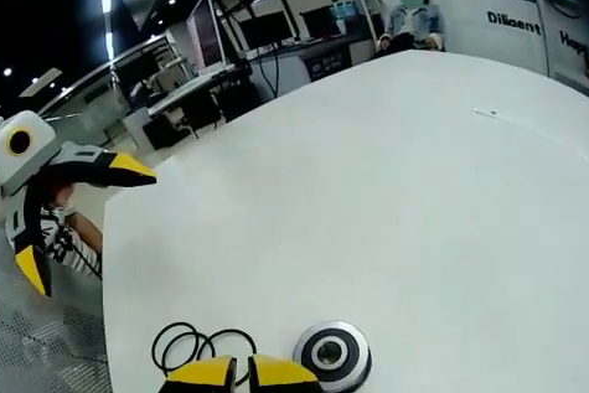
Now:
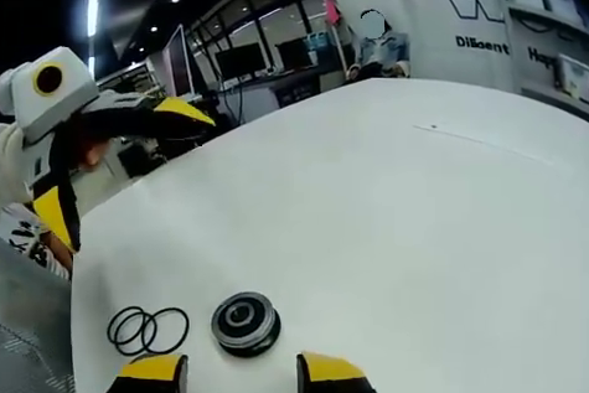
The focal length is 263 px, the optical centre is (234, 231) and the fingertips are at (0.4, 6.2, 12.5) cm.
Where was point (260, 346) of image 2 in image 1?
[352, 390]
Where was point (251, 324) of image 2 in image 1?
[344, 366]
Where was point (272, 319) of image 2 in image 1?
[365, 358]
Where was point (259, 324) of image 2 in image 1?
[354, 366]
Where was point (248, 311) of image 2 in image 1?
[340, 351]
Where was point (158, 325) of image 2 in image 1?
[215, 350]
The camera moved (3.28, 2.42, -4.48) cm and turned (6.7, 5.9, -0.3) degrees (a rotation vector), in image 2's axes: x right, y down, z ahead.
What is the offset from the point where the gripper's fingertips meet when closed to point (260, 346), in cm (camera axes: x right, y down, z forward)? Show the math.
Match in image 1: (352, 390)
Lens distortion: too large to triangulate
Estimated depth ≈ 14.7 cm
Right of the camera ≈ 1.6 cm
Down from the camera ≈ 6.9 cm
Offset = (right, down, depth) − fingertips = (1.6, 6.9, 14.7) − (0.4, 6.2, 12.5) = (1.2, 0.7, 2.2) cm
Would closing now pinch that exact spot? no
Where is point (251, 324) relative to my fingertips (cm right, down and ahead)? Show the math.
Match in image 1: (344, 366)
Lens distortion: too large to triangulate
Estimated depth ≈ 15.2 cm
Right of the camera ≈ 1.0 cm
Down from the camera ≈ 5.6 cm
Offset = (right, down, depth) − fingertips = (1.0, 5.6, 15.2) − (0.4, 6.2, 12.5) = (0.6, -0.6, 2.7) cm
Would closing now pinch that exact spot? no
